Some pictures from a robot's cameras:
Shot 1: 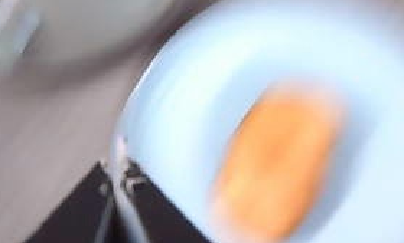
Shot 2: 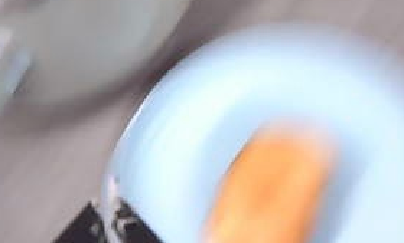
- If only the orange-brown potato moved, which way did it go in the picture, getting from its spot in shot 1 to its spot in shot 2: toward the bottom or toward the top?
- toward the bottom
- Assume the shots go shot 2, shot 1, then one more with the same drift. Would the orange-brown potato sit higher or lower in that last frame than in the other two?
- higher
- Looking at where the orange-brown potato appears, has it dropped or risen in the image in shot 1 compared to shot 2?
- risen
